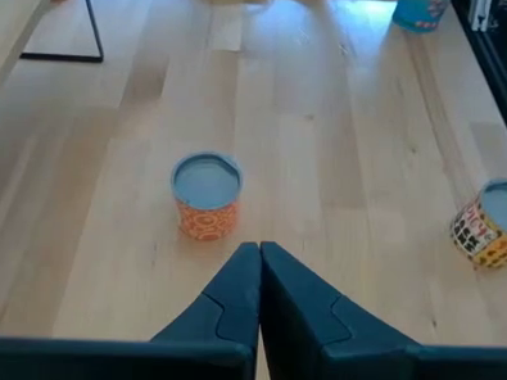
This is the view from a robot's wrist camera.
If a tool sweeps the yellow bean can seen at <499, 224> leftward in the camera image, does the yellow bean can seen at <499, 224> get closer to the orange can seen at <208, 197>? yes
To shift a digital zoom from framing the orange can seen at <208, 197> to framing the yellow bean can seen at <499, 224>, which horizontal direction must the view pan in the image, right or left? right
